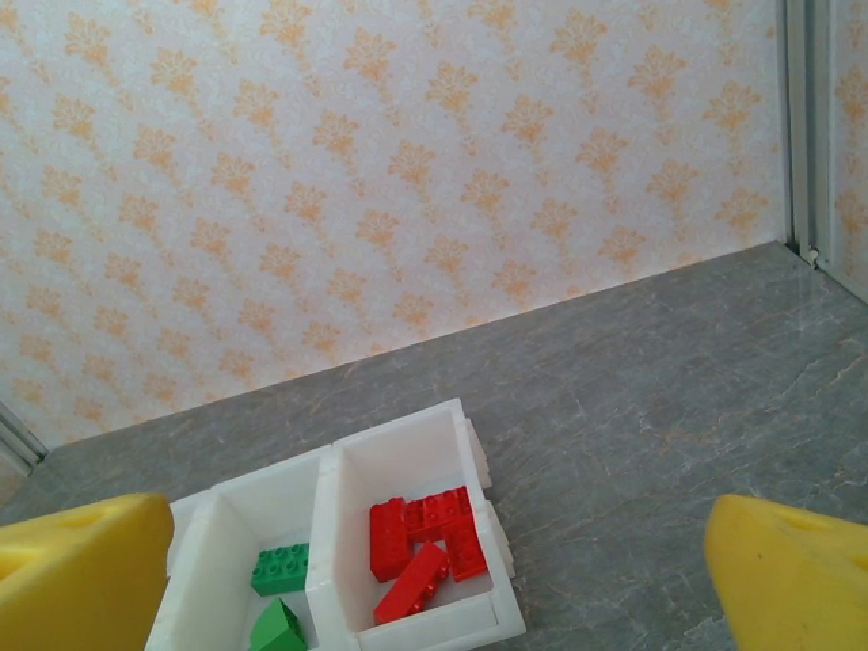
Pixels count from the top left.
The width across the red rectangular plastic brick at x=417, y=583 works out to 25 mm.
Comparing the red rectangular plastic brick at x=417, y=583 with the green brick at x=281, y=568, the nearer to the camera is the red rectangular plastic brick.
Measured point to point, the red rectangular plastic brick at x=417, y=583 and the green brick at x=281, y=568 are 139 mm apart.
